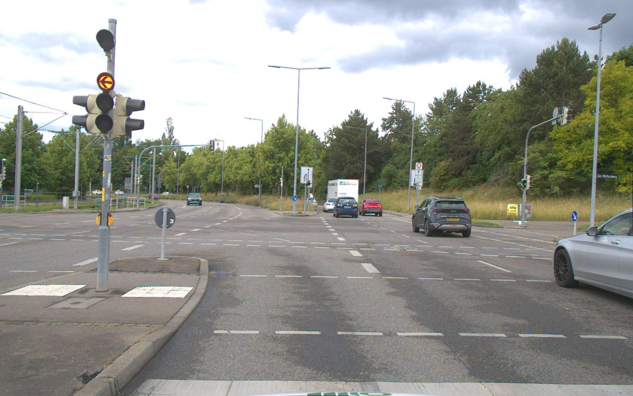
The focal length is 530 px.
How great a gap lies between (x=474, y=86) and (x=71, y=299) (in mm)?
68896

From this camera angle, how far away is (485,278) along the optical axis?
10266 millimetres

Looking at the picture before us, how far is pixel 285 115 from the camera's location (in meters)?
63.6

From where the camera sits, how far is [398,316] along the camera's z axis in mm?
6917

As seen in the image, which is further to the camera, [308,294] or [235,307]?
[308,294]

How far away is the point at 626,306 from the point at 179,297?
6.52 metres

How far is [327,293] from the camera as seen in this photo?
8351mm

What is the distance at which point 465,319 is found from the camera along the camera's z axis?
6826 millimetres

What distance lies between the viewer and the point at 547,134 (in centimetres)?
5270

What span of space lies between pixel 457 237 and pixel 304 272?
41.0 feet

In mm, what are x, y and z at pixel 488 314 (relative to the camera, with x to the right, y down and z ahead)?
(2226, 1523, 7087)

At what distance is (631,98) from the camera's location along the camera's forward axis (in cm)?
4697

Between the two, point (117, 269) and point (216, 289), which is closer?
point (216, 289)

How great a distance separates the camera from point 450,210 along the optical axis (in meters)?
21.6

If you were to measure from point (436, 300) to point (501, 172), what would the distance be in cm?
5978

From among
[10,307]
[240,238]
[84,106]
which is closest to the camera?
[10,307]

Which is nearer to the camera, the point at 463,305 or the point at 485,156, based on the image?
the point at 463,305

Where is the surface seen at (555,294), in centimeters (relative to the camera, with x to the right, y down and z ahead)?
(383, 155, 871)

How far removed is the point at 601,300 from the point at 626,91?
46.6 m

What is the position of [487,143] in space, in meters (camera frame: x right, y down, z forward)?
(19.91, -5.84, 64.13)

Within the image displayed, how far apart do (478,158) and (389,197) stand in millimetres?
14074

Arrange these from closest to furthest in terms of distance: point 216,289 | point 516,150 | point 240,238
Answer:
1. point 216,289
2. point 240,238
3. point 516,150

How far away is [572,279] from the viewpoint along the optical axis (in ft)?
30.3
